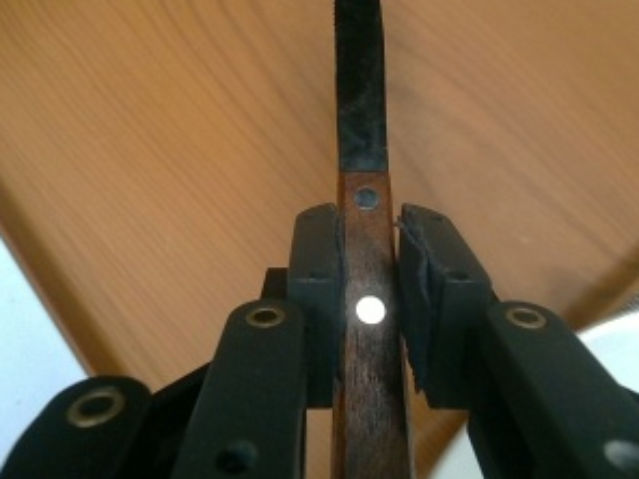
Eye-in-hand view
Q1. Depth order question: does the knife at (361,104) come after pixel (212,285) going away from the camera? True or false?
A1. false

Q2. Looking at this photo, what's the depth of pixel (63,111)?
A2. approx. 19.1 cm

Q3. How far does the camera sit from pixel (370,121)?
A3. approx. 12.0 cm

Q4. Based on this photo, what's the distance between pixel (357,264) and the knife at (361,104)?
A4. approx. 4.7 cm

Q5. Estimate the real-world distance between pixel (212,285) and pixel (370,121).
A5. approx. 8.5 cm

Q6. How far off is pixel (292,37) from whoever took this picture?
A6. approx. 19.0 cm

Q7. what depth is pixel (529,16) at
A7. approx. 18.4 cm

